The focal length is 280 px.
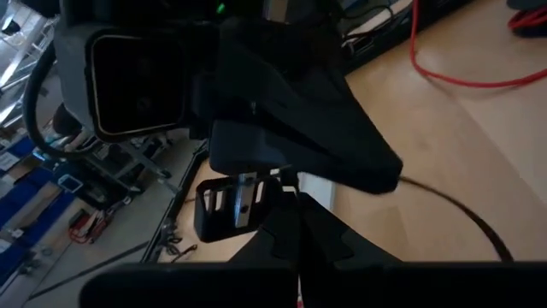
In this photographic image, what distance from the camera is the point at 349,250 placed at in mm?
63

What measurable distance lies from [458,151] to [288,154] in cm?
20.3

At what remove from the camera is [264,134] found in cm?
11.6

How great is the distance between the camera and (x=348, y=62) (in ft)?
1.504

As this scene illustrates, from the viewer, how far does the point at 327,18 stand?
0.423 meters

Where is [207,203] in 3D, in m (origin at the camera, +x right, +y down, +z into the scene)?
(-0.037, 0.025, 0.151)

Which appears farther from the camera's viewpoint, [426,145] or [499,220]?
[426,145]

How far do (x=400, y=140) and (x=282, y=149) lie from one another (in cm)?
22.3

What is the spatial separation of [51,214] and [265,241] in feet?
16.511

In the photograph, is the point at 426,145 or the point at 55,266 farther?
the point at 55,266

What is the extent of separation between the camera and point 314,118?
0.315 feet

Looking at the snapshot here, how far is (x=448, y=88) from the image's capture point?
299 mm

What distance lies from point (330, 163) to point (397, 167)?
0.021m

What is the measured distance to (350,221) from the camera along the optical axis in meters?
0.262

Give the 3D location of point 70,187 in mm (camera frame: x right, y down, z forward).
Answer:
(-2540, 388, 3399)

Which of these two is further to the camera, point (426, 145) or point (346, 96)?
point (426, 145)

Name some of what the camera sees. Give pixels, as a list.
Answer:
- tie (493,238)

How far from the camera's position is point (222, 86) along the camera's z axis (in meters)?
0.115
